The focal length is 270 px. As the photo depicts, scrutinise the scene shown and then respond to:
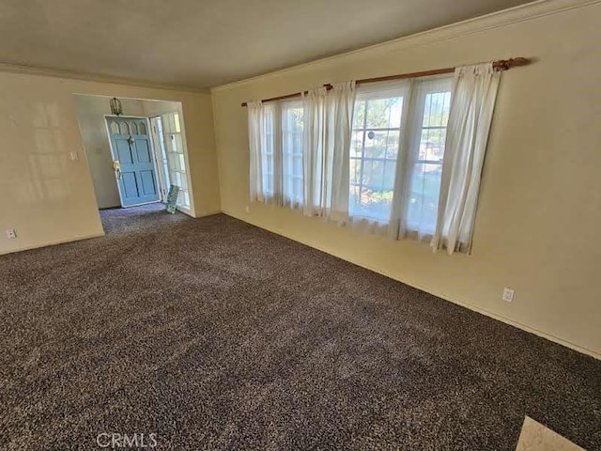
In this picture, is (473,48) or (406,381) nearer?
(406,381)

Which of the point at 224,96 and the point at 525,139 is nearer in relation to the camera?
the point at 525,139

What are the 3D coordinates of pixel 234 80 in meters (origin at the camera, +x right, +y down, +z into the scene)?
(-1.06, -2.32, 4.30)

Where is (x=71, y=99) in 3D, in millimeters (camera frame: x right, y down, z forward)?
(-3198, -1766, 3768)

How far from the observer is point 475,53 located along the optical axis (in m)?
2.12

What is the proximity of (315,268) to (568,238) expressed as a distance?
7.31 ft

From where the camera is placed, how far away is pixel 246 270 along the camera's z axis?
3193 millimetres

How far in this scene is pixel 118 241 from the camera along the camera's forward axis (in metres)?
4.08

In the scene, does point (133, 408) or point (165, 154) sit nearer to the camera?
point (133, 408)

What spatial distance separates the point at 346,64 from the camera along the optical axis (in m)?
2.92

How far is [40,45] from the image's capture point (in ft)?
8.59

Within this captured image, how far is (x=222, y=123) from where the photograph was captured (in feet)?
16.5

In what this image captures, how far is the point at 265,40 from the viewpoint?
2.53 meters

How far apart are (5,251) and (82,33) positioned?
3.17 meters

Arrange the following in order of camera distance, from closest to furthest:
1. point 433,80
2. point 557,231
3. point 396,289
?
1. point 557,231
2. point 433,80
3. point 396,289

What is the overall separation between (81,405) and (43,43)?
318 centimetres

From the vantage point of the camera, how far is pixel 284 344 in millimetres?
2027

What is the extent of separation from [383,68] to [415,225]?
159 cm

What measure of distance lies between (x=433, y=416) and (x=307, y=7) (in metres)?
2.70

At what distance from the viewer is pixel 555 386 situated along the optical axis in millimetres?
1688

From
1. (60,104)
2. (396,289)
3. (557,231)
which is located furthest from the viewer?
(60,104)

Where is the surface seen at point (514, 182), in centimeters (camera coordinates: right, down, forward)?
(165, -33, 208)

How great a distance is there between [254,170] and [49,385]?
3.35 m
